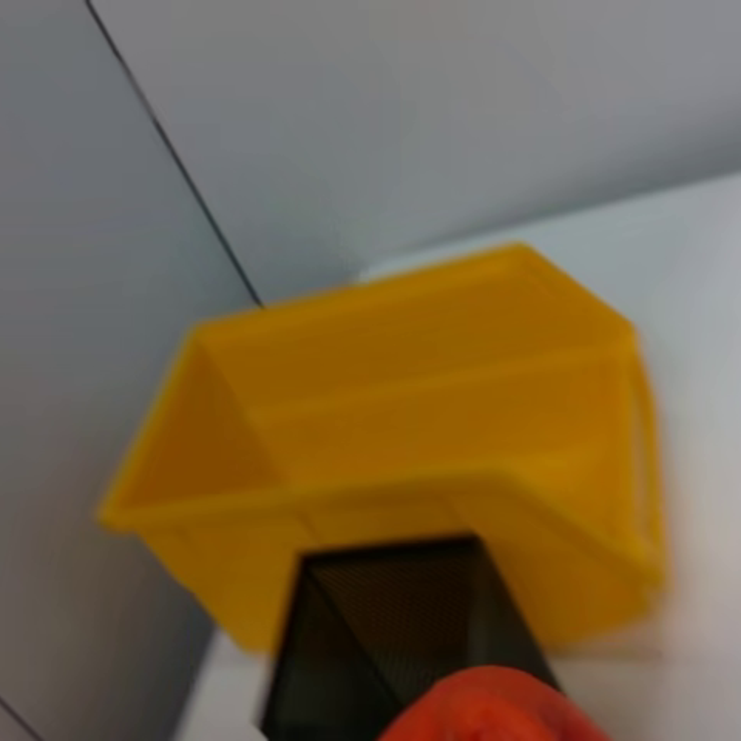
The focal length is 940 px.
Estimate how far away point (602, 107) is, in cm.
62.6
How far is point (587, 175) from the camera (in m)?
0.658
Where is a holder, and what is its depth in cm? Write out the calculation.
Pixel: (403, 624)
Endpoints: (279, 654), (526, 625)
Apparent size = sqrt((526 - 279)^2 + (654 - 625)^2) = 249 px
Actual size ≈ 8.7 cm
Depth = focal length * actual size / apparent size = 940 * 8.7 / 249 = 32.8 cm
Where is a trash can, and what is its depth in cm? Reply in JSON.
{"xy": [394, 450], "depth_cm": 50.8}
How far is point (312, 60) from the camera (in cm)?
64.1
